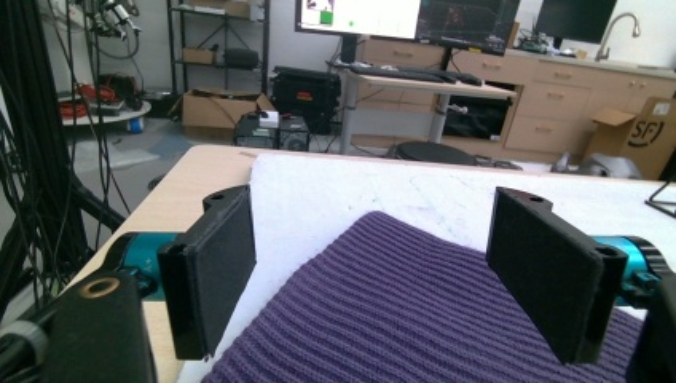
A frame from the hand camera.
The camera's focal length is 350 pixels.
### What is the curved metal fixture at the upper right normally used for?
It is a faucet, used for dispensing water.

### Estimate how far from the lens the knit at (415, 311) is. (Unit: inches) Format: JSON
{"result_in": 7}

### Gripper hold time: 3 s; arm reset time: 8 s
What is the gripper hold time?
3 s

### Which is more close to camera, the spot at (294, 308) or the spot at (214, 323)? Format: JSON
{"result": "spot at (214, 323)"}

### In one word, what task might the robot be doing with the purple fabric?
Folding

### What depth would a depth sensor at the camera report for the spot at (399, 286) (inches)? Format: JSON
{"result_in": 8}

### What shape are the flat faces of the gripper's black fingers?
Roughly rectangular

